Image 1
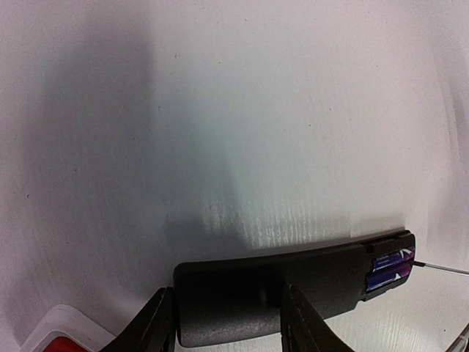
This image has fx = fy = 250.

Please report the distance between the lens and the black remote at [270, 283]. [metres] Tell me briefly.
Estimated at 0.093 metres.
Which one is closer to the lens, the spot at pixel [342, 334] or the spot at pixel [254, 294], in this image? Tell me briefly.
The spot at pixel [254, 294].
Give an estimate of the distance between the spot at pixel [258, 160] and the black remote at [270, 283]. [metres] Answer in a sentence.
The distance is about 0.051 metres.
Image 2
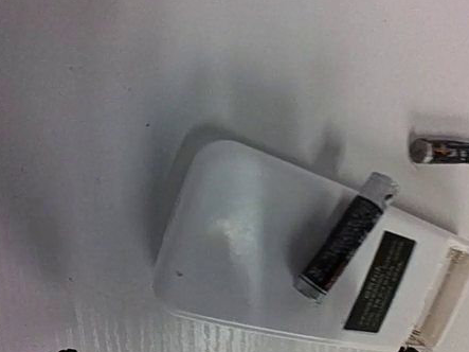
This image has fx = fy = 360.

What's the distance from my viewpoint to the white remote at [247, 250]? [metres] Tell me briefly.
0.102 metres or so.
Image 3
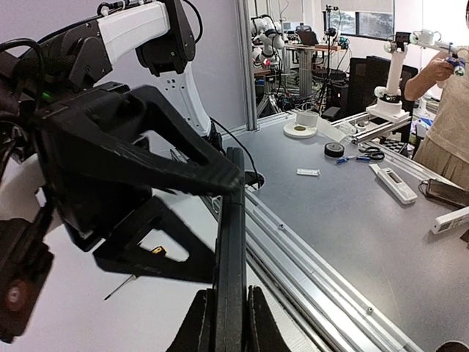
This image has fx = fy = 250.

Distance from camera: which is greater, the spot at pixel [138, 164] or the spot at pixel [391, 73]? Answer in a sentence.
The spot at pixel [391, 73] sits farther back.
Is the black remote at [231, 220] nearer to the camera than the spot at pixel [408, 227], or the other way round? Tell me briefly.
Closer: the black remote at [231, 220]
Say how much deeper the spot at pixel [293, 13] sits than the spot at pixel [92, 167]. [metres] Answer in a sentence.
I'd say 4.545 metres.
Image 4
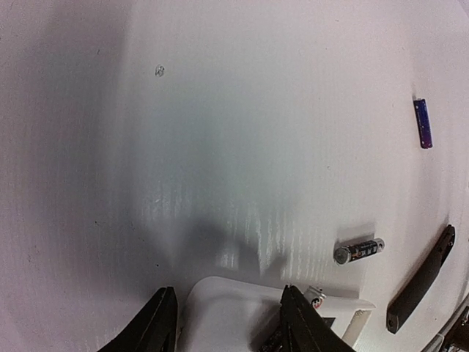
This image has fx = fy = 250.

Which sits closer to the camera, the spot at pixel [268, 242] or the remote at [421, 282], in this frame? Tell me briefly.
Closer: the spot at pixel [268, 242]
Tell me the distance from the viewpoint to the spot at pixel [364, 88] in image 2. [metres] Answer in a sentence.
The depth is 0.124 metres.
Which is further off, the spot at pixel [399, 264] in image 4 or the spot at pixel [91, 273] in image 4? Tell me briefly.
the spot at pixel [399, 264] in image 4
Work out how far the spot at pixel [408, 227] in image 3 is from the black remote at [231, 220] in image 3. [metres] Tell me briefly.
0.524 metres
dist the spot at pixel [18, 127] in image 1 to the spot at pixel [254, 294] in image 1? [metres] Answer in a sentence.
They're about 0.116 metres apart.
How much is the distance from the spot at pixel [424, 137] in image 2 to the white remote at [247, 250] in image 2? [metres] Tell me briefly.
Best guess: 0.089 metres.
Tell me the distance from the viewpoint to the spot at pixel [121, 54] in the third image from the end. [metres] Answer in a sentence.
The depth is 0.102 metres.
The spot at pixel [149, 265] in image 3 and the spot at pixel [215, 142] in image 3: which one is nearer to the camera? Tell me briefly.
Closer: the spot at pixel [149, 265] in image 3
